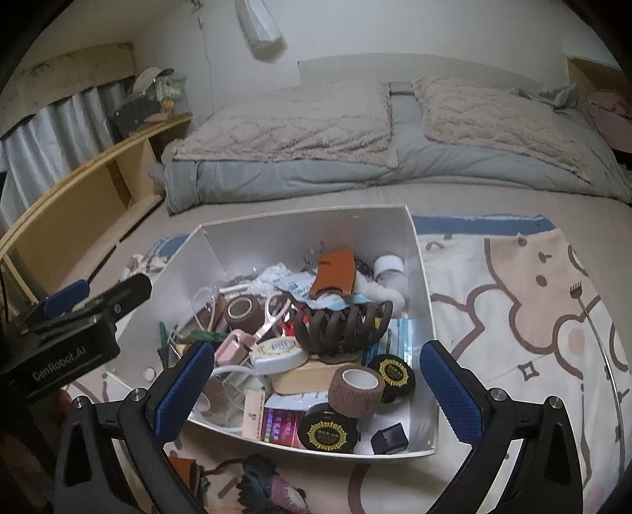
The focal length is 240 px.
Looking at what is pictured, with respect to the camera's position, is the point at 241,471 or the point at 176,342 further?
the point at 176,342

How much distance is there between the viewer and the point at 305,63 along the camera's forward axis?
0.709 meters

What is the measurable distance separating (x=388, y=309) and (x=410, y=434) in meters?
0.119

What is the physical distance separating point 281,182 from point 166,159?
1.535ft

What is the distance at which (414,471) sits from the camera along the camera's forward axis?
152 mm

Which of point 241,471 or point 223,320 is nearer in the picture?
point 241,471

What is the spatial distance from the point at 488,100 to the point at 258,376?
924mm

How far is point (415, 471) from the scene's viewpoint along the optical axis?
0.152 metres

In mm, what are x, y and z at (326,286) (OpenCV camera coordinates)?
(8, 15, 250)

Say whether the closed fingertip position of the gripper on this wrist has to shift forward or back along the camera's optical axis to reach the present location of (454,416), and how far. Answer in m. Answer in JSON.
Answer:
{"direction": "back", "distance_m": 0.060}

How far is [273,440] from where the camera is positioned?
0.598 feet

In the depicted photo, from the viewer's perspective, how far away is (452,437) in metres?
0.165

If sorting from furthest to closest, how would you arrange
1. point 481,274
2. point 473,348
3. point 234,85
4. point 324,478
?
point 234,85, point 481,274, point 473,348, point 324,478

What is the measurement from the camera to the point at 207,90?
0.797 meters

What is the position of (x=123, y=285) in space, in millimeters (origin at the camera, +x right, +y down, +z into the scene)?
(-111, 8, 106)

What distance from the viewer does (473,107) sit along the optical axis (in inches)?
19.46

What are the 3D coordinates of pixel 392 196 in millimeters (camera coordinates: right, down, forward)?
(181, -182, 554)

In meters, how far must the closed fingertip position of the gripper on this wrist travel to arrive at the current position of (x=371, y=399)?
0.071

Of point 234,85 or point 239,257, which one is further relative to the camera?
point 234,85

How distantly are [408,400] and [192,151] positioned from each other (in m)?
0.795

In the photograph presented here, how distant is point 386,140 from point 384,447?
65.7cm

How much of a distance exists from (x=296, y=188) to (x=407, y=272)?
0.431 meters

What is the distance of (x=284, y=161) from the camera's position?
2.014ft

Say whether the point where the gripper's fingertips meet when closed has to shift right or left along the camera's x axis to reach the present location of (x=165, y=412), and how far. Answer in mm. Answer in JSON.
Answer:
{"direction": "left", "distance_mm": 51}

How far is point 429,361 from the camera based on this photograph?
97mm

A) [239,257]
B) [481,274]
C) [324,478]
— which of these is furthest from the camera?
[239,257]

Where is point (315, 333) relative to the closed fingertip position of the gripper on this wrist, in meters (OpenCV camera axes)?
(-0.003, 0.014, 0.067)
